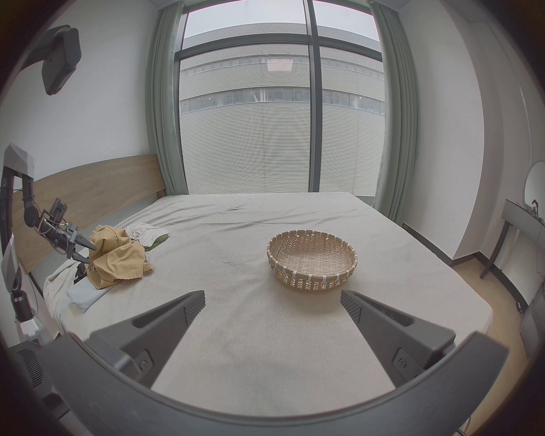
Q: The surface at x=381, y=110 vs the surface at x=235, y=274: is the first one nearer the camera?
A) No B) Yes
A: A
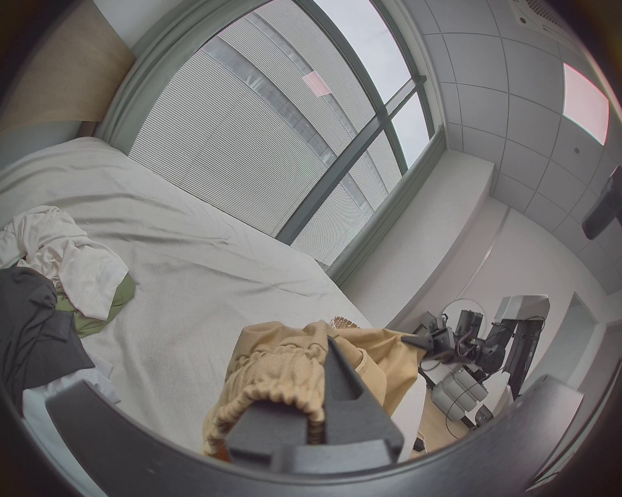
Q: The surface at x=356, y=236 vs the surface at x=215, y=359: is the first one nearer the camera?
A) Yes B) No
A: B
